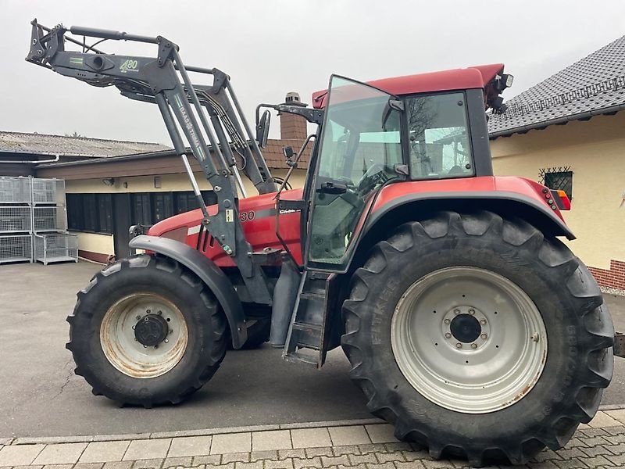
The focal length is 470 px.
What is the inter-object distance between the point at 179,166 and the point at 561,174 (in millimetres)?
8067

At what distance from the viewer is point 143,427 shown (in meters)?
3.53

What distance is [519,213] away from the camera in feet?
10.3

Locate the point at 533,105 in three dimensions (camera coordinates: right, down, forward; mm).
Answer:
(4920, -2865, 10438)

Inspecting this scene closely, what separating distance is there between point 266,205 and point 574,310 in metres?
2.53

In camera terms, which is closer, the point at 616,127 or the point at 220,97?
the point at 220,97

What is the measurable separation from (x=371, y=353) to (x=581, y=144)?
7.50 m

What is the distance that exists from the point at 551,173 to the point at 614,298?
8.79ft

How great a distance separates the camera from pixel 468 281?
3137mm

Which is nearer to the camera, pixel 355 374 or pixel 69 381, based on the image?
pixel 355 374

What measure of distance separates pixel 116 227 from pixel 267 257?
10.9 metres

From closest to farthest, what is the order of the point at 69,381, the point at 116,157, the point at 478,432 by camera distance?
the point at 478,432 → the point at 69,381 → the point at 116,157

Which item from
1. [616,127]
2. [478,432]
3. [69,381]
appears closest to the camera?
[478,432]

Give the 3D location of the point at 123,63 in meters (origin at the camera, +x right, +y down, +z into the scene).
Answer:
(-1.65, -1.49, 4.09)

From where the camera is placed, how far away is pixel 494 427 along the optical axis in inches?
112

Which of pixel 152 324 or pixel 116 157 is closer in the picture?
pixel 152 324

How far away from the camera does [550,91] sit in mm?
11352

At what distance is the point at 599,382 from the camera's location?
2.71 metres

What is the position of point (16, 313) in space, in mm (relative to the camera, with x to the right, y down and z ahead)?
(-4885, 1310, 7734)

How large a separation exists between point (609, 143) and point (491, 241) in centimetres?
675

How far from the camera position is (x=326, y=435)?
3.34 metres

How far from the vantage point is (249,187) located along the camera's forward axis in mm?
8289

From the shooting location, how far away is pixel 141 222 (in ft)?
42.5
